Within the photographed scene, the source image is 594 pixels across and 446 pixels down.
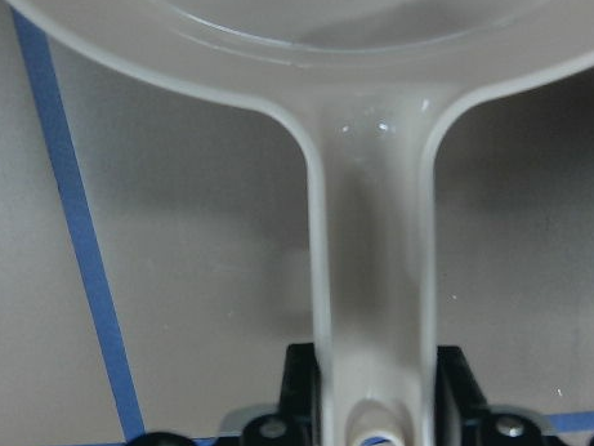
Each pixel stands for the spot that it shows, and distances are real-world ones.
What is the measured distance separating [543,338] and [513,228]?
50 mm

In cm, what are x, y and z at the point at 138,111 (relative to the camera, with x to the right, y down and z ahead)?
(-5.6, -3.9, 21.7)

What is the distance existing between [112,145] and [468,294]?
0.476ft

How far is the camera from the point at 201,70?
16.8 cm

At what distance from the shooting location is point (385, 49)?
0.657ft

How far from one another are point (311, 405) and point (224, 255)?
0.385 feet

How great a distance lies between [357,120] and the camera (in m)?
0.159

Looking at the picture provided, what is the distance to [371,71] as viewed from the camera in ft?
0.612

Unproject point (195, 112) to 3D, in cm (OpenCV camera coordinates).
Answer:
(-3.6, -3.9, 21.6)

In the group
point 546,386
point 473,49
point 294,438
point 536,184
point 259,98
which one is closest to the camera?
point 294,438

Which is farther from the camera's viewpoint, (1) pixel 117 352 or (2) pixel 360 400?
(1) pixel 117 352

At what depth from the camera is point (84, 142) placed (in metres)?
0.223

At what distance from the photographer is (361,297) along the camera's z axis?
0.161m

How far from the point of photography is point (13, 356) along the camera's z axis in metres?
0.256

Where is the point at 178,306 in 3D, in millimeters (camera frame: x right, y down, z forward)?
(-47, 33, 243)

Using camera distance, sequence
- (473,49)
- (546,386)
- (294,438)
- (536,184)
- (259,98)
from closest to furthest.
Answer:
(294,438) → (259,98) → (473,49) → (536,184) → (546,386)

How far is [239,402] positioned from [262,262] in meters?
0.066

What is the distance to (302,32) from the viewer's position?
0.199 meters

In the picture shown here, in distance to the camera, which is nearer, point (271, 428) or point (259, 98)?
point (271, 428)

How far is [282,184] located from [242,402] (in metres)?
0.098

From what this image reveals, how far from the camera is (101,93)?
0.216 metres

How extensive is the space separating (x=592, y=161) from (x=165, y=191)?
15.6 cm

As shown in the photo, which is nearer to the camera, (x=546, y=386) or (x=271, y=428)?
(x=271, y=428)
